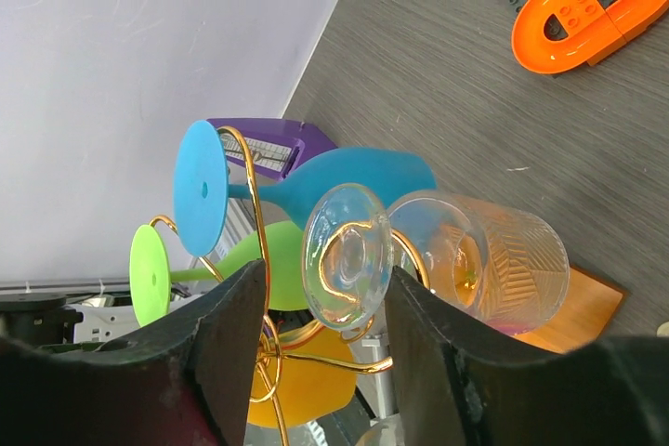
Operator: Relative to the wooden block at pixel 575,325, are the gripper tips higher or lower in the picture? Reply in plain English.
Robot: In the picture, the gripper tips appear higher than the wooden block at pixel 575,325.
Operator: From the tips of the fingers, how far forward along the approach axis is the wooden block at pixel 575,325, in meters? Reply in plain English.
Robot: The forward offset of the wooden block at pixel 575,325 from the gripper's fingertips along the gripper's axis is 0.083m.
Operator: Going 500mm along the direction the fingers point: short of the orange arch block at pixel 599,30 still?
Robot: No.
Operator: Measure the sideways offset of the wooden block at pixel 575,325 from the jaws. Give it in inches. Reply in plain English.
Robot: The lateral move that lines the hand up with the wooden block at pixel 575,325 is 9.2in right.
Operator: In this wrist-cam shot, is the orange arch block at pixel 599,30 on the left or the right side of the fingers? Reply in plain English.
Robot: Relative to my fingers, the orange arch block at pixel 599,30 is on my right.
